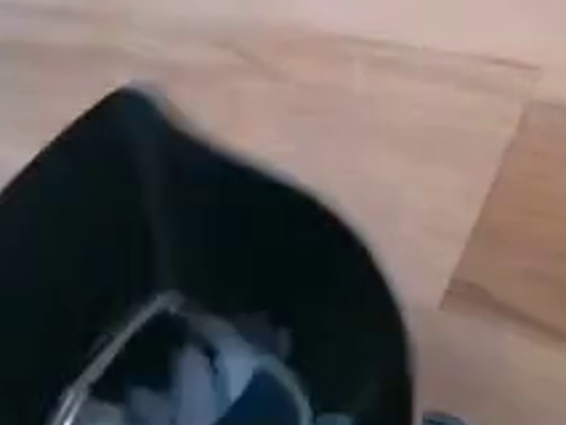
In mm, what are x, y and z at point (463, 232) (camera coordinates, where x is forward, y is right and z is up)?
(138, 29, -3)

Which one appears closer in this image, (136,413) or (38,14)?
(136,413)

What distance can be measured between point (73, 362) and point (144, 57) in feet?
0.254

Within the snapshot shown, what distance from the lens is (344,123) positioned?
15.9 cm

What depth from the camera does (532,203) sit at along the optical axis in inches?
5.33

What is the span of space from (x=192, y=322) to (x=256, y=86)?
0.189 ft

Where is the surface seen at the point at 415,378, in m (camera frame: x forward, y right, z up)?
(0.130, 0.021, -0.026)

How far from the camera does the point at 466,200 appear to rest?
0.462ft

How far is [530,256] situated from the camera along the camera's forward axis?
0.132 meters

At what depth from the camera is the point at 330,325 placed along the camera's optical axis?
12.5 centimetres

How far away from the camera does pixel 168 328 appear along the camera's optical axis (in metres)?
0.134

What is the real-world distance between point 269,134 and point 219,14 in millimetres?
35

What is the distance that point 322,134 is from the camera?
0.525ft

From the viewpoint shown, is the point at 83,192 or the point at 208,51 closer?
the point at 83,192

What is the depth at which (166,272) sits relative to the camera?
0.455ft

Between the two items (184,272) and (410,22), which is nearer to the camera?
(184,272)

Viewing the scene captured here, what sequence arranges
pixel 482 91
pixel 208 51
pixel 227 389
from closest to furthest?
1. pixel 227 389
2. pixel 482 91
3. pixel 208 51

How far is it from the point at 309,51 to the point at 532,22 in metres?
0.043

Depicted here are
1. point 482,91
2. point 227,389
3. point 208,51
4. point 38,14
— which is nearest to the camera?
point 227,389

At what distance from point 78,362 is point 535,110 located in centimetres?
8.5

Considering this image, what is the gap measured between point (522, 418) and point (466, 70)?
6.3 centimetres

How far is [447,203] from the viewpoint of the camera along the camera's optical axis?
0.142m

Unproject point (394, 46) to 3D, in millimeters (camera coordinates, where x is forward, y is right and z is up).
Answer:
(162, 21, 30)
